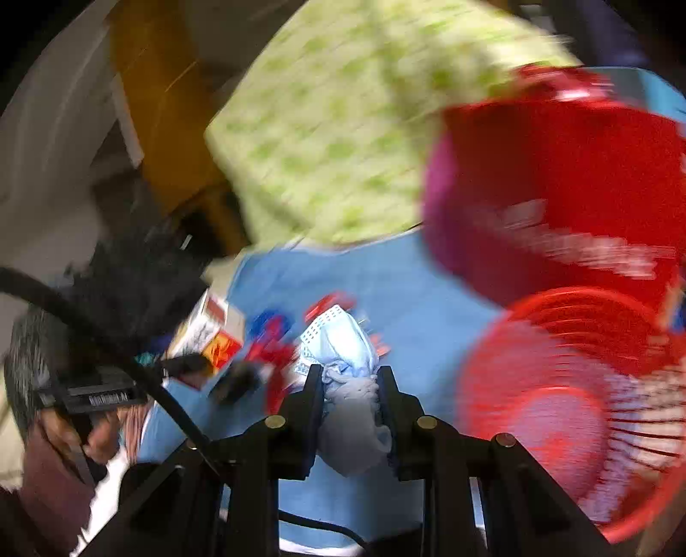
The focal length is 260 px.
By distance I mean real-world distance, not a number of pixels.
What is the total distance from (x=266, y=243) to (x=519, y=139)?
1227 mm

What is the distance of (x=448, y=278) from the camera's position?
545 millimetres

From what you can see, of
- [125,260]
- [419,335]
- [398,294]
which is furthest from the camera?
[125,260]

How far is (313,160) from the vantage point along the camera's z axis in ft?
3.285

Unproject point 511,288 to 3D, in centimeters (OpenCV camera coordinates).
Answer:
(24.7, -2.0, 34.2)

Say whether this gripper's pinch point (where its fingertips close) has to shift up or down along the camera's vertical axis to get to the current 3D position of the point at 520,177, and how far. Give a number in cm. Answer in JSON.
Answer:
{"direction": "up", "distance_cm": 17.0}

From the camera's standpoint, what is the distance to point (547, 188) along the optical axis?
0.190 m

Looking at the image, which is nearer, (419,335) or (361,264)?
(419,335)

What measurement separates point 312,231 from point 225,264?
17.89 inches

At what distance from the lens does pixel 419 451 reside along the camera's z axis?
0.069 meters

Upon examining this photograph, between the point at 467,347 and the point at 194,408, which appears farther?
the point at 194,408

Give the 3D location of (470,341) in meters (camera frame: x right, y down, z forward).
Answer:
(0.196, 0.064, 0.383)

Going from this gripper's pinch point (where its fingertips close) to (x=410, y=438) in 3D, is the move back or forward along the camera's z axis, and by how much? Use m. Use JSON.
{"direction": "back", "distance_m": 0.055}

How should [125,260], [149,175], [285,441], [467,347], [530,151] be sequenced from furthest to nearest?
[149,175]
[125,260]
[467,347]
[530,151]
[285,441]

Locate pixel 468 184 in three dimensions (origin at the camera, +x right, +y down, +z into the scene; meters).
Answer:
(0.167, -0.162, 0.312)

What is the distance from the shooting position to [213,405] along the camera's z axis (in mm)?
461

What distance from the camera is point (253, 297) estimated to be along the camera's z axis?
819mm

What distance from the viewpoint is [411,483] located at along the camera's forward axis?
24.3 centimetres

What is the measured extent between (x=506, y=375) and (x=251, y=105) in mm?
1359

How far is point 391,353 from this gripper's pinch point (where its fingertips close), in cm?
31.3

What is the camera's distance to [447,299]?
1.602 ft

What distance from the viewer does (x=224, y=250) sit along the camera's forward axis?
46.07 inches

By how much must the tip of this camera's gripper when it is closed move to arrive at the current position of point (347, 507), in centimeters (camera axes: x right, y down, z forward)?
(-0.2, 21.0, 11.4)

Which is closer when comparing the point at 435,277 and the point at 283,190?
the point at 435,277

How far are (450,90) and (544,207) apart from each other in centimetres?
57.1

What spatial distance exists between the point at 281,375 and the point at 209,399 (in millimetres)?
209

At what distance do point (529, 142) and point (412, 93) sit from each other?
0.681 meters
